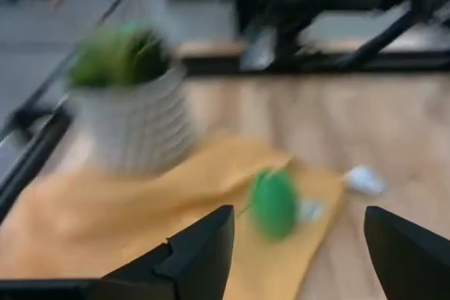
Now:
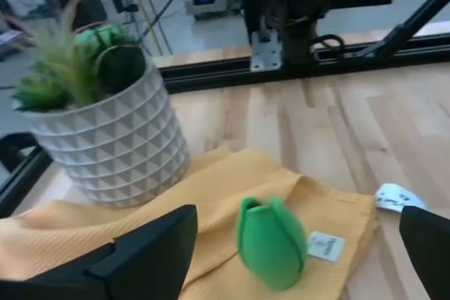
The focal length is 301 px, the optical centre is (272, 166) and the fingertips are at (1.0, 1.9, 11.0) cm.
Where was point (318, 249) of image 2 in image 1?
[303, 213]
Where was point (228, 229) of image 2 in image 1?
[232, 196]
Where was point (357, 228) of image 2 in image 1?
[332, 199]
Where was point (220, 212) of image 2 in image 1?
[227, 183]
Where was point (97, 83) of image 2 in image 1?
[134, 74]
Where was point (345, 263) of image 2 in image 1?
[324, 223]
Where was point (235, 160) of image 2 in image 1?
[238, 144]
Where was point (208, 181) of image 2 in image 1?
[216, 159]
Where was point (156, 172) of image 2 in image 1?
[170, 150]
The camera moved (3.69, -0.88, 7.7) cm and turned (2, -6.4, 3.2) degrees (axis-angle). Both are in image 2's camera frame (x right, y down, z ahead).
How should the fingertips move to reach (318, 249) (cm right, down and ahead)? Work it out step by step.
In image 1: (303, 213)
Lens distortion: small
Corrected for the turn = (303, 213) rotated by (-2, 6.4, -3.2) degrees = (341, 222)
Parallax in y = 222 − 249 = -27 px
Pixels from centre = 222 − 166 = 56 px
Depth = (focal length × move down − pixels from centre × move ahead) / parallax = (301 × (-0.88) − 56 × 7.7) / (-27) = (-264.88 − 431.2) / (-27) = -696.08 / (-27) = 25.8 cm
Right of the camera = (x − centre x) × depth / focal length = (318 − 272) × 25.8 / 301 = 3.9 cm
Down from the camera = (y − centre y) × depth / focal length = (249 − 166) × 25.8 / 301 = 7.1 cm
Offset = (right, down, depth) − fingertips = (3.9, 7.1, 25.8) − (1.0, 1.9, 11.0) = (2.9, 5.2, 14.8) cm
If I closed now, would that point be between the fingertips? no
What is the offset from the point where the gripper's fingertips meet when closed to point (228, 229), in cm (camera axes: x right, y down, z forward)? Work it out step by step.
In image 1: (232, 196)
Lens distortion: small
Corrected for the turn = (232, 196) rotated by (-2, 6.4, -3.2) degrees = (268, 208)
Parallax in x = 268 − 228 = 40 px
Pixels from centre = 268 − 272 = -4 px
Depth = (focal length × move right − pixels from centre × move ahead) / parallax = (301 × 3.69 − (-4) × 7.7) / 40 = (1110.69 − (-30.8)) / 40 = 1141.49 / 40 = 28.5 cm
Right of the camera = (x − centre x) × depth / focal length = (228 − 272) × 28.5 / 301 = -4.2 cm
Down from the camera = (y − centre y) × depth / focal length = (229 − 166) × 28.5 / 301 = 6.0 cm
Offset = (right, down, depth) − fingertips = (-4.2, 6.0, 28.5) − (1.0, 1.9, 11.0) = (-5.2, 4.1, 17.5) cm
If I closed now, would that point be between the fingertips? no
